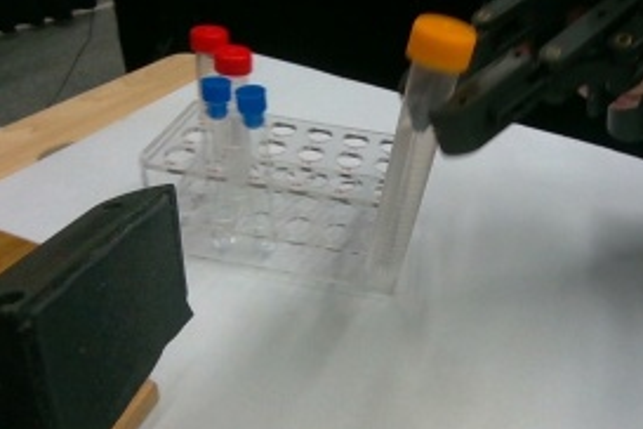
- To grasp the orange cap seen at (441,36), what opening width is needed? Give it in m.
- 0.020 m
